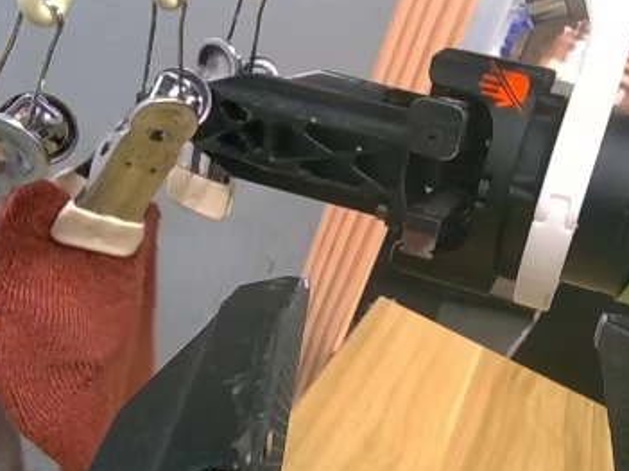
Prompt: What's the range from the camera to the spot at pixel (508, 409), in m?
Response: 0.483 m

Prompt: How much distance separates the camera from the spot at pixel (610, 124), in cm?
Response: 14.5 cm

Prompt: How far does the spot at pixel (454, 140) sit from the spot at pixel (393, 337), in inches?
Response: 16.3 in

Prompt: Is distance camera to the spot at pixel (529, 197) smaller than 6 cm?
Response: no

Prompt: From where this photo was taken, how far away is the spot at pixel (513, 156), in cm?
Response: 14.9 cm

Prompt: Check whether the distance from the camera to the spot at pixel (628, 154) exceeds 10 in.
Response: no

